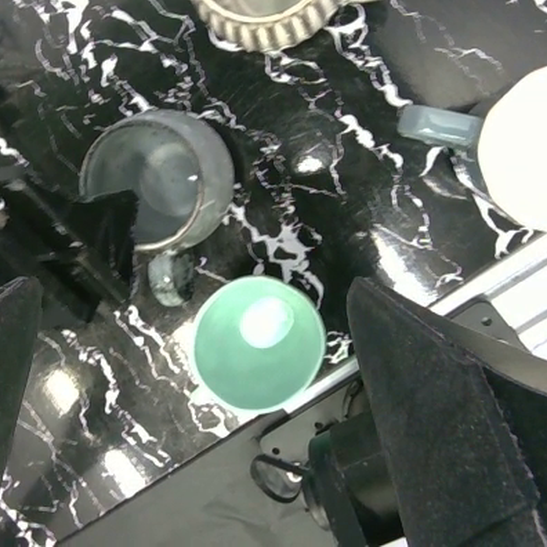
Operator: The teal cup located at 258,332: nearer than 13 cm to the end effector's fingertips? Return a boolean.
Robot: False
